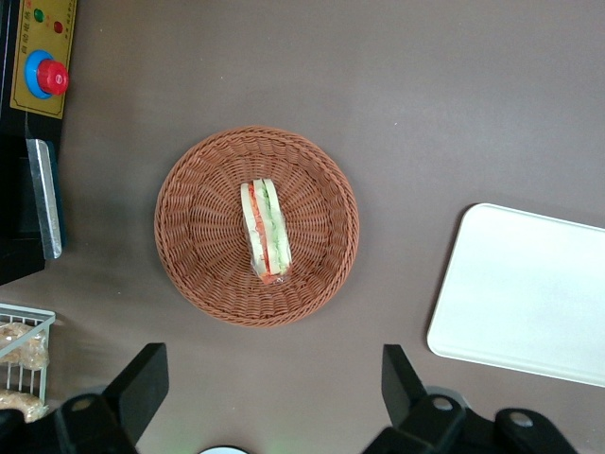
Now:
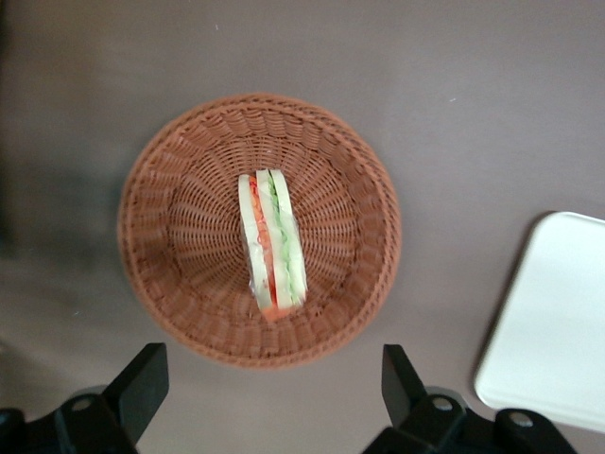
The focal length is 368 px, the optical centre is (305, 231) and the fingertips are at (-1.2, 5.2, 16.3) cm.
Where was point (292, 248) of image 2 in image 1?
[280, 233]
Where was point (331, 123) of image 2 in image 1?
[305, 145]
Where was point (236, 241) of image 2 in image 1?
[240, 233]
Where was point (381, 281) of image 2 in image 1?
[346, 258]
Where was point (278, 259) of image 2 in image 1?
[270, 241]
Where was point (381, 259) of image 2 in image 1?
[346, 242]
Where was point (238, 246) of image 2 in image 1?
[242, 236]
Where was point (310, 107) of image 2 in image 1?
[290, 134]
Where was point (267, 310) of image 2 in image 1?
[263, 276]
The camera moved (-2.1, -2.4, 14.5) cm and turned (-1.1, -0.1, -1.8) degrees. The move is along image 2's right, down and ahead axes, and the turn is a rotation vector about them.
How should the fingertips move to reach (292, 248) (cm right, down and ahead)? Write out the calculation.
Match in image 1: (280, 233)
Lens distortion: small
With the camera's turn undone = (280, 233) rotated by (1.1, 0.1, 1.8) degrees = (281, 225)
Parallax in y = 225 - 248 = -23 px
Pixels from centre = 225 - 231 = -6 px
Depth = (focal length × move down - pixels from centre × move ahead) / parallax = (368 × (-2.4) - (-6) × 14.5) / (-23) = (-883.2 - (-87)) / (-23) = -796.2 / (-23) = 34.6 cm
Right of the camera = (x - centre x) × depth / focal length = (292 - 305) × 34.6 / 368 = -1.2 cm
Down from the camera = (y - centre y) × depth / focal length = (248 - 231) × 34.6 / 368 = 1.6 cm
Offset = (right, down, depth) - fingertips = (-1.2, 1.6, 34.6) - (-1.2, 5.2, 16.3) = (0.0, -3.6, 18.3) cm
If I closed now, would that point be between the fingertips? no
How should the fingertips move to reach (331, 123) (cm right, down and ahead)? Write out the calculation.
Match in image 1: (305, 145)
Lens distortion: small
With the camera's turn undone = (305, 145) rotated by (1.1, 0.1, 1.8) degrees = (308, 138)
Parallax in x = 308 - 331 = -23 px
Pixels from centre = 308 - 305 = 3 px
Depth = (focal length × move right - pixels from centre × move ahead) / parallax = (368 × (-2.1) - 3 × 14.5) / (-23) = (-772.8 - 43.5) / (-23) = -816.3 / (-23) = 35.5 cm
Right of the camera = (x - centre x) × depth / focal length = (331 - 305) × 35.5 / 368 = 2.5 cm
Down from the camera = (y - centre y) × depth / focal length = (123 - 231) × 35.5 / 368 = -10.4 cm
Offset = (right, down, depth) - fingertips = (2.5, -10.4, 35.5) - (-1.2, 5.2, 16.3) = (3.7, -15.6, 19.2) cm
If I closed now, would that point be between the fingertips? no
